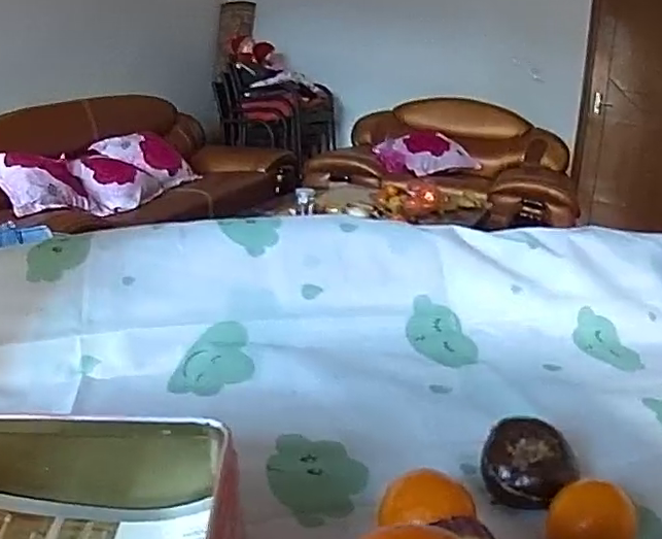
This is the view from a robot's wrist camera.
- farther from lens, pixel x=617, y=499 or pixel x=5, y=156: pixel x=5, y=156
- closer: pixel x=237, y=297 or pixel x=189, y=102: pixel x=237, y=297
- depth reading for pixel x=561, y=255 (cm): 45.7
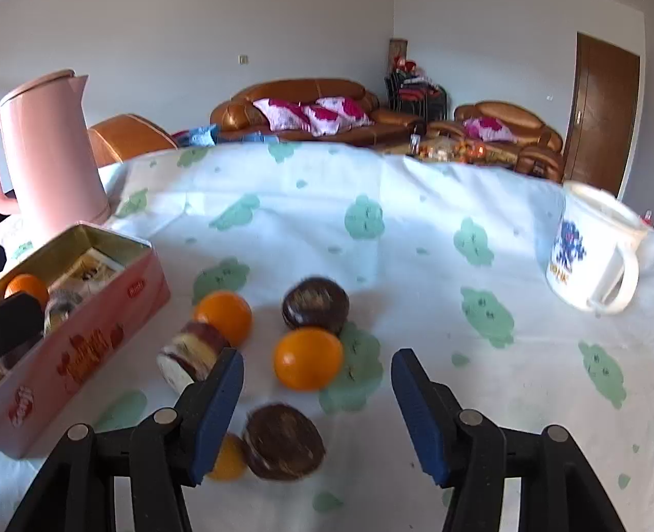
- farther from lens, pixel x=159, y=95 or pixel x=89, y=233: pixel x=159, y=95
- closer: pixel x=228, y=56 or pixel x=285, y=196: pixel x=285, y=196
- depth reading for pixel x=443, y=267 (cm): 27.5
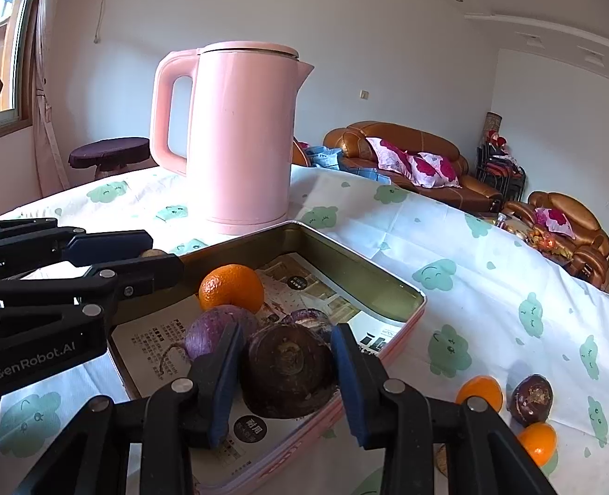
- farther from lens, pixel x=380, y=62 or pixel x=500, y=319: pixel x=380, y=62
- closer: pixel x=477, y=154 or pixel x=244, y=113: pixel x=244, y=113
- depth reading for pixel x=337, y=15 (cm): 206.2
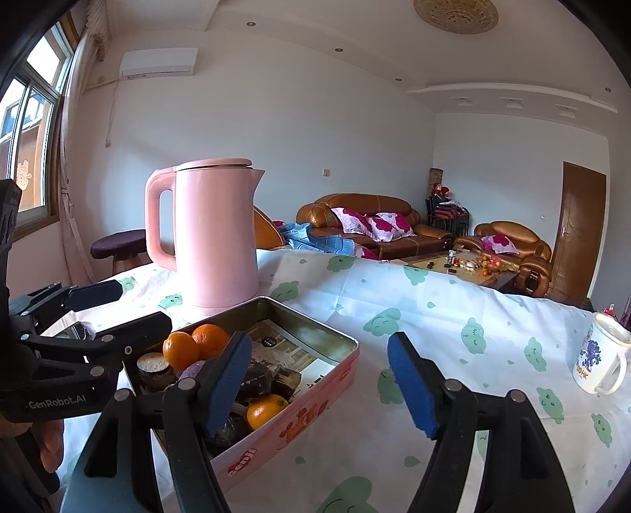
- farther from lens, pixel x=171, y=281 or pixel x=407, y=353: pixel x=171, y=281
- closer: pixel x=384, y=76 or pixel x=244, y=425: pixel x=244, y=425
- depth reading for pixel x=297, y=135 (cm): 249.1
